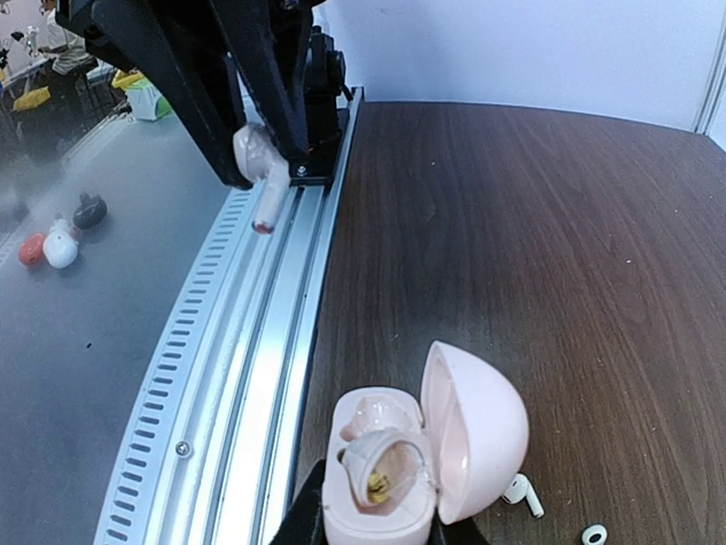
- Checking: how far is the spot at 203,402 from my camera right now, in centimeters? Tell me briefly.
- The spot at 203,402 sits about 25 centimeters away.
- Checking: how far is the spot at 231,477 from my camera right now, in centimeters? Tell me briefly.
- The spot at 231,477 sits about 21 centimeters away.
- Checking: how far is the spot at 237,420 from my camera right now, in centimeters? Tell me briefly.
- The spot at 237,420 sits about 24 centimeters away.
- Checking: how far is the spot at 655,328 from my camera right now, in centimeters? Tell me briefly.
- The spot at 655,328 sits about 26 centimeters away.
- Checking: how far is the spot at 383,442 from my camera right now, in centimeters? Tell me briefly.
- The spot at 383,442 sits about 7 centimeters away.
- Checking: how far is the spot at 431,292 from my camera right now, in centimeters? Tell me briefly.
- The spot at 431,292 sits about 31 centimeters away.
